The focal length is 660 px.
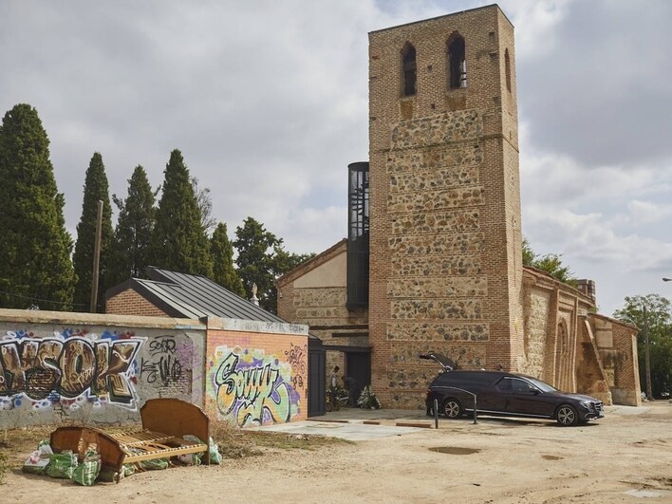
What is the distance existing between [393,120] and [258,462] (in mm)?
17581

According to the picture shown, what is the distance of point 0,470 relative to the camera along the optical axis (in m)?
8.38

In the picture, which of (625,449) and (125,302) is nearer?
(625,449)

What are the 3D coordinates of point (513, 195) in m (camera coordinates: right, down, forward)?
(6.52, -2.10, 24.39)

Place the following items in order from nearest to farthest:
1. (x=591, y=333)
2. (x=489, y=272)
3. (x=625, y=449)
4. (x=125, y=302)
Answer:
1. (x=625, y=449)
2. (x=125, y=302)
3. (x=489, y=272)
4. (x=591, y=333)

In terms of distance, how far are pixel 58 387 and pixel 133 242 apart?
1044 inches

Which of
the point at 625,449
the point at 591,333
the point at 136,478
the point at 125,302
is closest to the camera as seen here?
the point at 136,478

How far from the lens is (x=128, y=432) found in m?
11.4

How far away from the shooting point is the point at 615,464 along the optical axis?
35.5ft

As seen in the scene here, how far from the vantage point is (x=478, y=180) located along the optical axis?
2374 centimetres

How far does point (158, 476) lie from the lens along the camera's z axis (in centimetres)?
915

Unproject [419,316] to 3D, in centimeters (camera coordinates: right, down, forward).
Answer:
(302, 235, 2405)

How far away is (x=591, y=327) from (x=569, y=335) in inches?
158

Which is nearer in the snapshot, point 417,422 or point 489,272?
point 417,422

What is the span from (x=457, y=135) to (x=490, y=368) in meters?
8.49

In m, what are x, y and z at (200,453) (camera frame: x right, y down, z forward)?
(-2.09, 3.11, 10.20)

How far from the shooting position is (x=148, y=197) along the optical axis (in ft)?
129

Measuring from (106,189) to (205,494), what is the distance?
31.8 metres

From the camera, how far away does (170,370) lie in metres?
14.5

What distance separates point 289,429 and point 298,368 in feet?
9.50

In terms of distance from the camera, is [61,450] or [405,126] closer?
[61,450]

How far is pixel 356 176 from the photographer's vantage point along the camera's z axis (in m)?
27.0

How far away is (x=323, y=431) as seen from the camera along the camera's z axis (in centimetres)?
1559
